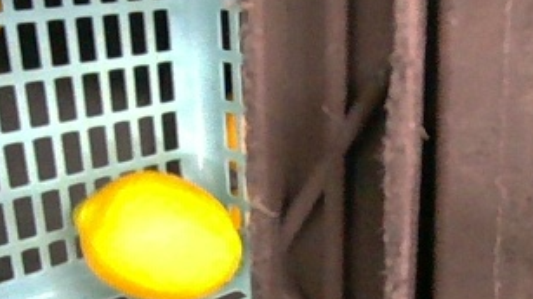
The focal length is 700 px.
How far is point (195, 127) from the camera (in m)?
0.38
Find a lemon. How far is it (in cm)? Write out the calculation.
Pixel: (158, 237)
Opposite edges: (94, 271), (223, 207)
Span in pixels = sqrt((223 - 94)^2 + (271 - 207)^2) = 144 px
True span ≈ 6.9 cm
Distance = focal length * true span / span in pixels = 700 * 6.9 / 144 = 33.5 cm
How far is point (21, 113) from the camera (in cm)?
32.4
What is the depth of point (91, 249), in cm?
32.9
